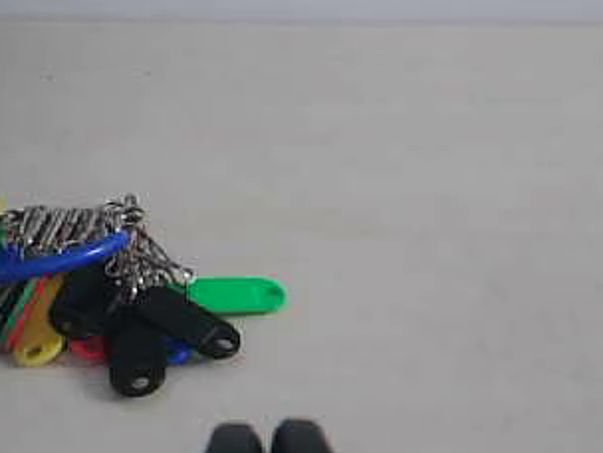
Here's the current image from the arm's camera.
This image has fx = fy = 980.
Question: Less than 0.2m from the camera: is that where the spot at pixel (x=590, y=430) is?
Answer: no

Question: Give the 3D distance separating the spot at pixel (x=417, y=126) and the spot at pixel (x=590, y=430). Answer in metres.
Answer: The actual distance between the spot at pixel (x=417, y=126) and the spot at pixel (x=590, y=430) is close to 0.24m.

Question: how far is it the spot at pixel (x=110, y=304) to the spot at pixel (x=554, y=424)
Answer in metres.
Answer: Measured point to point, the spot at pixel (x=110, y=304) and the spot at pixel (x=554, y=424) are 0.18m apart.

